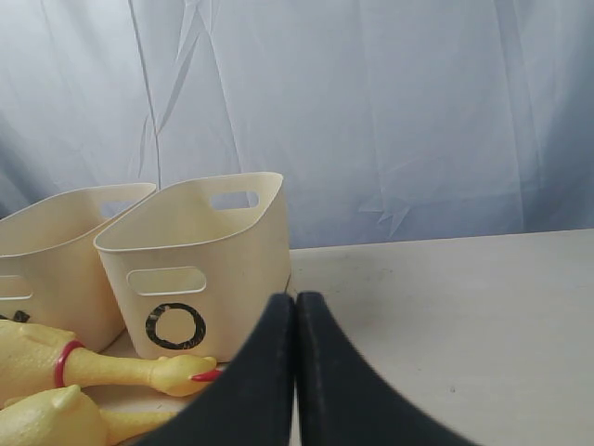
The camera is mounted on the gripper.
approach-axis distance from fingertips to the small rubber chicken at 54,417: 170 millimetres
tool-frame planar end effector move to the small rubber chicken at 54,417: left by 179 millimetres and down by 200 millimetres
